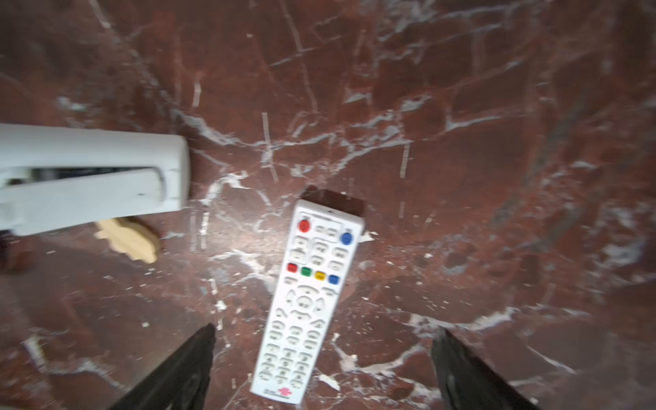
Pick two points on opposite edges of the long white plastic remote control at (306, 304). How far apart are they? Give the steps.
True size: about 4.8 cm
Endpoints: (273, 295), (332, 312)
Size in pixels = sqrt((332 - 273)^2 + (312 - 295)^2) = 61 px
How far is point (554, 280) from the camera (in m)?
0.181
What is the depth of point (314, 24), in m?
0.133
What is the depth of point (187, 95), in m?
0.150
